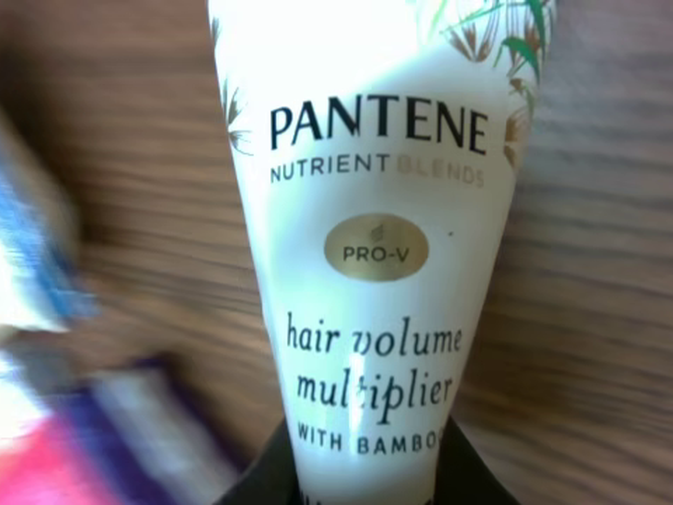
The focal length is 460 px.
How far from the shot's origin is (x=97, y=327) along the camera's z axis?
0.208m

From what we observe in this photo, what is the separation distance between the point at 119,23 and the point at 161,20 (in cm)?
1.9

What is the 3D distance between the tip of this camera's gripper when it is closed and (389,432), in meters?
0.038

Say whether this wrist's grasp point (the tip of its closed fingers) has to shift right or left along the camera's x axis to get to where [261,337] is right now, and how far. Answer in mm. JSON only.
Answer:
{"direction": "left", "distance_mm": 36}

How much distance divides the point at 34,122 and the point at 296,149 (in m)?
0.195

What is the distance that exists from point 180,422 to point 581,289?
0.512ft

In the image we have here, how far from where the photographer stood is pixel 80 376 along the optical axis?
0.703ft

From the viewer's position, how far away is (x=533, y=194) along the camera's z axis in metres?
0.146

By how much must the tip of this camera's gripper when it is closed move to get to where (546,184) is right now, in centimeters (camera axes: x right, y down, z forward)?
(6.2, -5.7, 4.9)

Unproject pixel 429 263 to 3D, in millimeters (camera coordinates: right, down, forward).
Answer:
(12, 1, 58)

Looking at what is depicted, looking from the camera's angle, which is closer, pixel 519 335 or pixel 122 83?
pixel 519 335

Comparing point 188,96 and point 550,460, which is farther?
point 188,96

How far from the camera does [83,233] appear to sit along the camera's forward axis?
204mm

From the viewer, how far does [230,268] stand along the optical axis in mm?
184

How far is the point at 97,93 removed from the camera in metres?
0.192

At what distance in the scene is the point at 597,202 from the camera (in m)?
0.140

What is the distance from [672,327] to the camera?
0.138 metres

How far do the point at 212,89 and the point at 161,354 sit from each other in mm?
112

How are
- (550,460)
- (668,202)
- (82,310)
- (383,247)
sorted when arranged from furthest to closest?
(82,310)
(550,460)
(668,202)
(383,247)

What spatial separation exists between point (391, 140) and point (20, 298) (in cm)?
18.9

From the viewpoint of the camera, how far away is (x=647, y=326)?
0.140m

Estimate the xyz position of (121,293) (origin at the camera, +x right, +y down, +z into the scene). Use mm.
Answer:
(-92, 18, 202)

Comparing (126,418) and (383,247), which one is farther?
(126,418)

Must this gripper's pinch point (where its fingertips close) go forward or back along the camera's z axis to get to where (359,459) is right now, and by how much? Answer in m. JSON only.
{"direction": "back", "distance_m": 0.036}

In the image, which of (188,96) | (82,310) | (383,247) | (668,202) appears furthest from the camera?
(82,310)

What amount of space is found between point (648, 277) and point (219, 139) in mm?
159

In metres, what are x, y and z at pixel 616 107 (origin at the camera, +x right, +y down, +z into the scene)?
(0.087, -0.045, 0.135)
